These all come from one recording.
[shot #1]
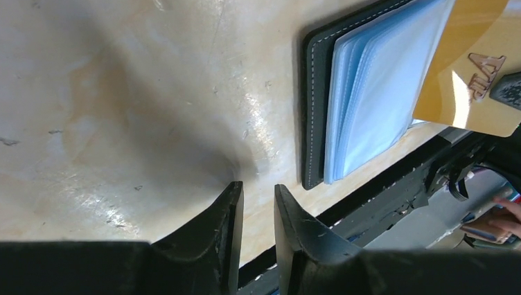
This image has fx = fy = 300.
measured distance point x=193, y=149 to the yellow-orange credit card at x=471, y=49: 5.8 in.
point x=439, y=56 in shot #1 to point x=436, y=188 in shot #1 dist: 9.2 in.
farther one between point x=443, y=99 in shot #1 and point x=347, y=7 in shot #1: Point x=443, y=99 in shot #1.
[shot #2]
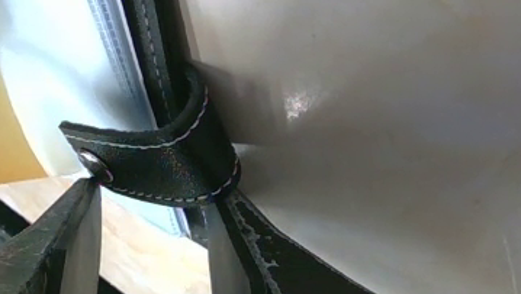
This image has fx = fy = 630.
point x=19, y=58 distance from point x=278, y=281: 3.7 in.
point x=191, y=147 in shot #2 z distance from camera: 4.9 in.
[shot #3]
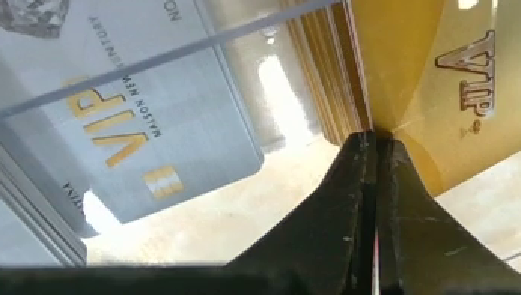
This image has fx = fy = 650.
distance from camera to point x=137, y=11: 5.9 in.
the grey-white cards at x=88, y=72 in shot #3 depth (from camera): 6.2 in.
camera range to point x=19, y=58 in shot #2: 5.8 in.
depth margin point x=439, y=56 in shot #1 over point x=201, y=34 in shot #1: 2.7 in.
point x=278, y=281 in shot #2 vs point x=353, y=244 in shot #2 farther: Point x=353, y=244 in shot #2.
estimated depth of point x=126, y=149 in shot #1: 4.1 in.
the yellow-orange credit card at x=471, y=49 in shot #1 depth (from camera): 6.0 in.
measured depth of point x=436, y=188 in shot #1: 13.5 in.
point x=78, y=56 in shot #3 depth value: 6.1 in.
